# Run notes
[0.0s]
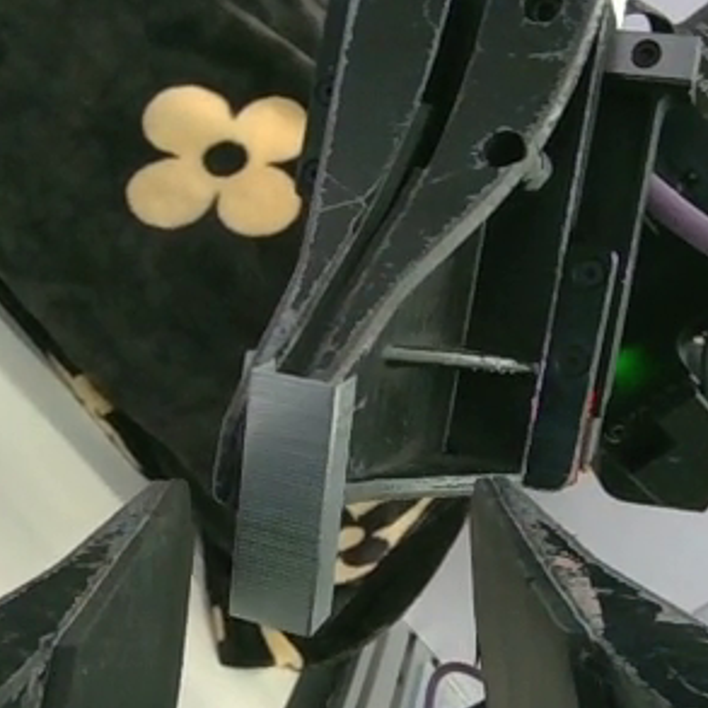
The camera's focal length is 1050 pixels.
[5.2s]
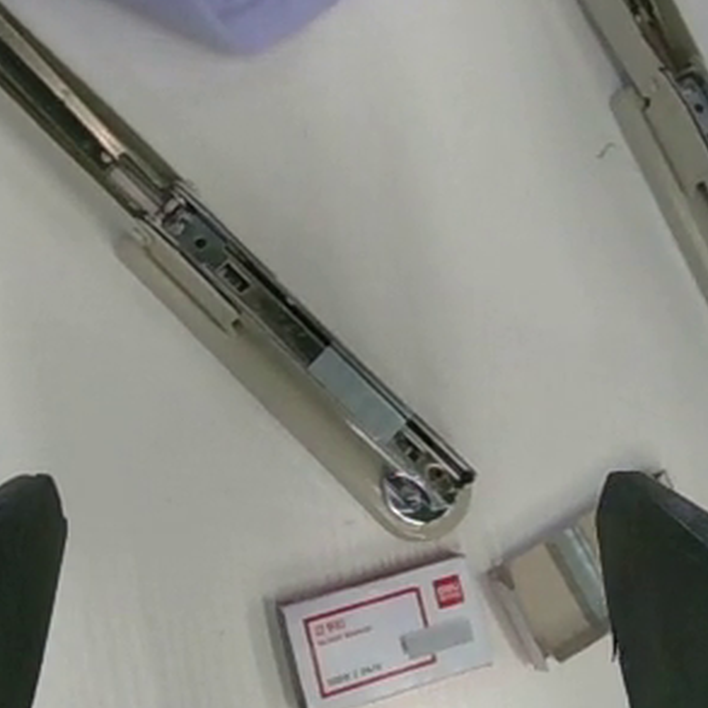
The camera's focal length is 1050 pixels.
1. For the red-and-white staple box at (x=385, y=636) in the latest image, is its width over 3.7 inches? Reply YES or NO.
NO
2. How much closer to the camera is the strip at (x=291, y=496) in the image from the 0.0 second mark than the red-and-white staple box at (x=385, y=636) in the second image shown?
8.2 inches
